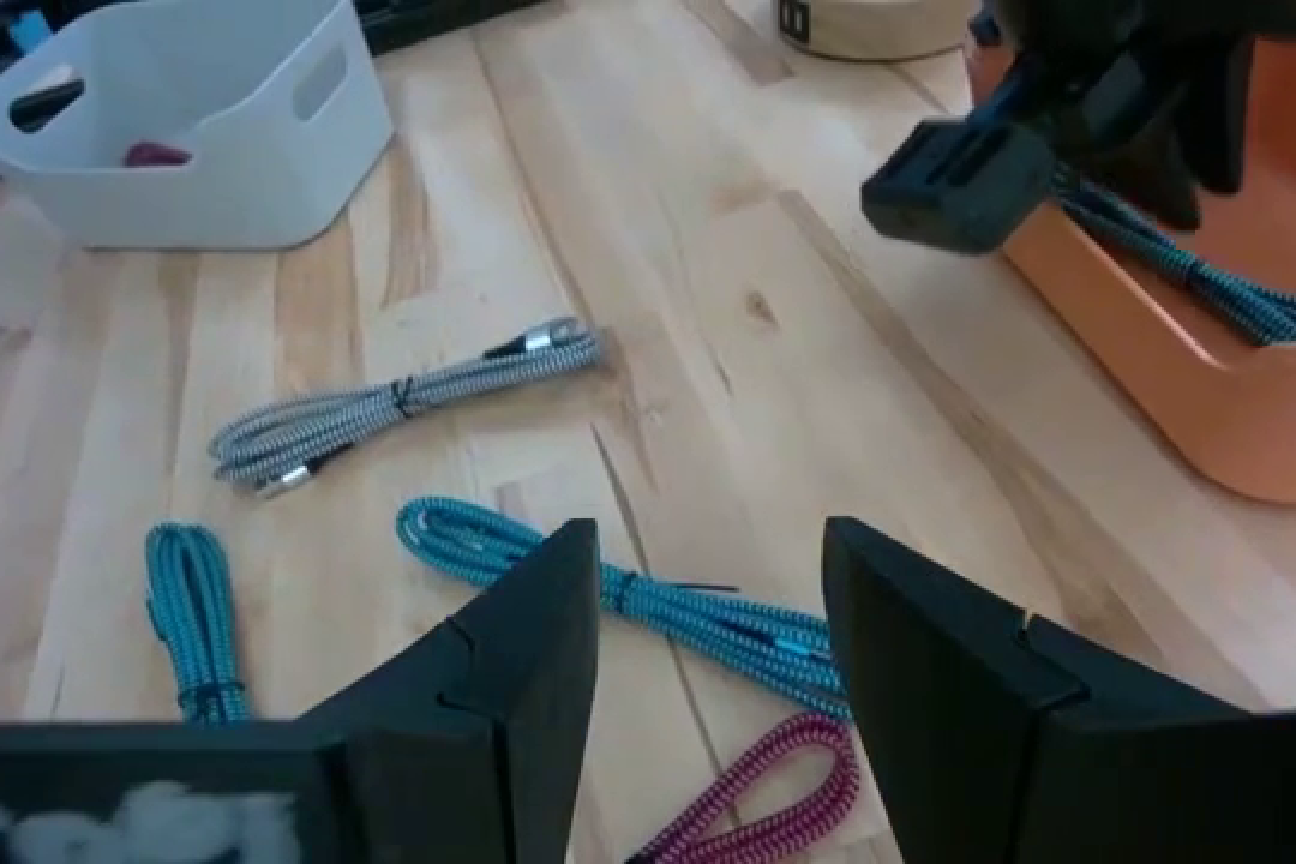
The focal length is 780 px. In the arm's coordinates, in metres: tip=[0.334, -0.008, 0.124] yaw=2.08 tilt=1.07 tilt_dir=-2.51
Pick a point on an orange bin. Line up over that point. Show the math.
Orange bin: at (1294, 418)
Spot straight below the gripper: (803, 806)
Gap right in the image ≈ 0.140 m
Gap up in the image ≈ 0.076 m
Image right, in the arm's axes = (cos(yaw), sin(yaw)) = (cos(2.08), sin(2.08)) = (-0.487, 0.873)
Image up, in the arm's axes = (-sin(yaw), cos(yaw)) = (-0.873, -0.487)
Move = gap right * image right + gap up * image up = 0.140 * (-0.487, 0.873) + 0.076 * (-0.873, -0.487) = (-0.135, 0.085) m
New position = tip + move = (0.334, -0.008) + (-0.135, 0.085) = (0.199, 0.077) m
Length of the move = sqrt((-0.135)^2 + 0.085^2) = 0.160 m
Lined up already (within 0.02 m)? 0.160 >= 0.02, so no
